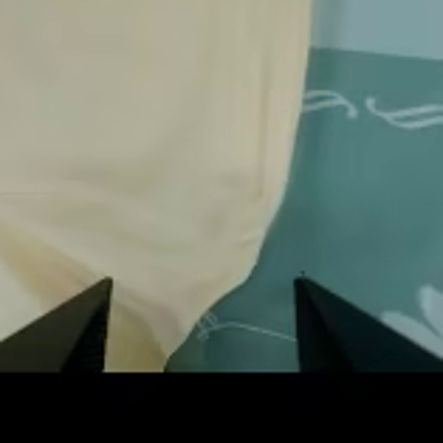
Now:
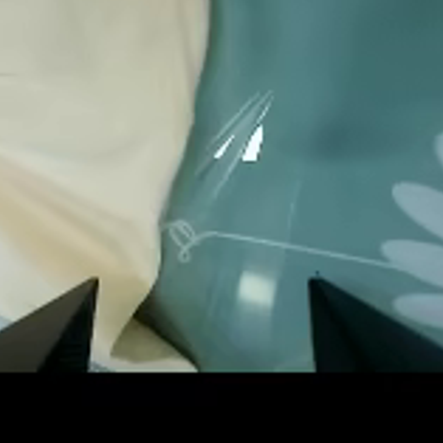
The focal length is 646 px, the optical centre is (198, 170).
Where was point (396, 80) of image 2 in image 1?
[395, 234]
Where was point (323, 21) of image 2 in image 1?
[352, 192]
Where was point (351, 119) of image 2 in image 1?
[359, 253]
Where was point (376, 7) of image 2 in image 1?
[391, 191]
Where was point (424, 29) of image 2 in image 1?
[419, 209]
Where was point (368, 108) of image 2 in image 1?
[372, 248]
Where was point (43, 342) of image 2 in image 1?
on the gripper
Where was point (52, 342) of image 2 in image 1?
on the gripper
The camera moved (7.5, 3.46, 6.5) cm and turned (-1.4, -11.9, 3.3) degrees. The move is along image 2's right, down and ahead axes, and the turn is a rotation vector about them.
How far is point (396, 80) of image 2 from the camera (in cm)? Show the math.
Match in image 1: (395, 234)
Lens distortion: small
Without the rotation = (395, 234) rotated by (1.4, 11.9, -3.3) degrees = (557, 207)
Parallax in x = 557 − 396 = 161 px
Pixels from centre = 557 − 198 = 359 px
Depth = (focal length × move right − pixels from centre × move ahead) ÷ parallax = (646 × 7.5 − 359 × 6.5) ÷ 161 = (4845 − 2333.5) ÷ 161 = 2511.5 ÷ 161 = 15.6 cm
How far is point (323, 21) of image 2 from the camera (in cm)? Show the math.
Match in image 1: (352, 192)
Lens distortion: small
Without the rotation = (352, 192) rotated by (1.4, 11.9, -3.3) degrees = (504, 164)
Parallax in x = 504 − 323 = 181 px
Pixels from centre = 504 − 198 = 306 px
Depth = (focal length × move right − pixels from centre × move ahead) ÷ parallax = (646 × 7.5 − 306 × 6.5) ÷ 181 = (4845 − 1989) ÷ 181 = 2856 ÷ 181 = 15.8 cm
